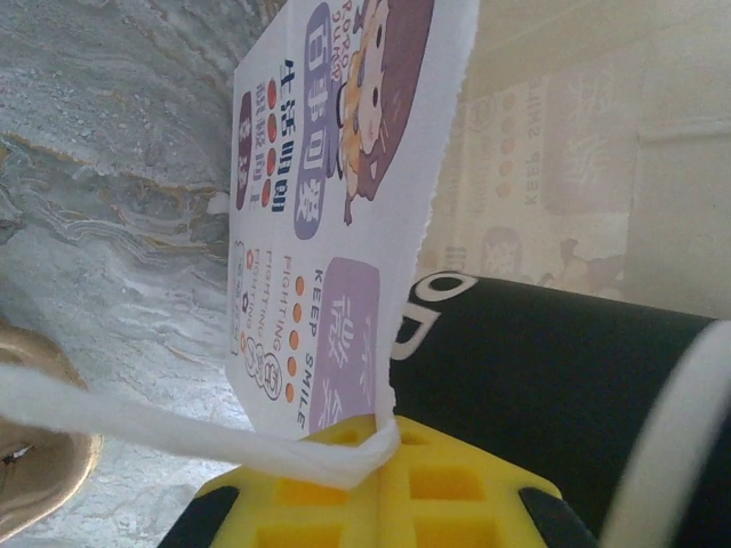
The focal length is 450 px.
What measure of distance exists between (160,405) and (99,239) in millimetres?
122

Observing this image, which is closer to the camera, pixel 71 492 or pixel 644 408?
pixel 644 408

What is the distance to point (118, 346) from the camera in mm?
303

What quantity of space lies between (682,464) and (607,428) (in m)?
0.013

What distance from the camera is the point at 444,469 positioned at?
7.0 centimetres

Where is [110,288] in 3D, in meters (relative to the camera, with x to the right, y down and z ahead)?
(-0.176, 0.009, 0.301)

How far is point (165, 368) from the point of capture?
316 millimetres

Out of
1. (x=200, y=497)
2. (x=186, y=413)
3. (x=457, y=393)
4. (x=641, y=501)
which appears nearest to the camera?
(x=200, y=497)

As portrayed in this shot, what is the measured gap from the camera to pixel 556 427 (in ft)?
0.316

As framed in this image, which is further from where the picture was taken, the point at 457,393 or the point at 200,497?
the point at 457,393

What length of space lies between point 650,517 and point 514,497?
4.0 cm

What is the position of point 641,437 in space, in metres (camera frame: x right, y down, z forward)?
(0.051, 0.031, 0.084)

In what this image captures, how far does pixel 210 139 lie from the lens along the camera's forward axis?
0.327m

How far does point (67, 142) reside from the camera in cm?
29.0

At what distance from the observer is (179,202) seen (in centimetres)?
31.9

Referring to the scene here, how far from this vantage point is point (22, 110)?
11.02 inches

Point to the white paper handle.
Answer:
(137, 417)

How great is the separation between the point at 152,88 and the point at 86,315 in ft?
0.533
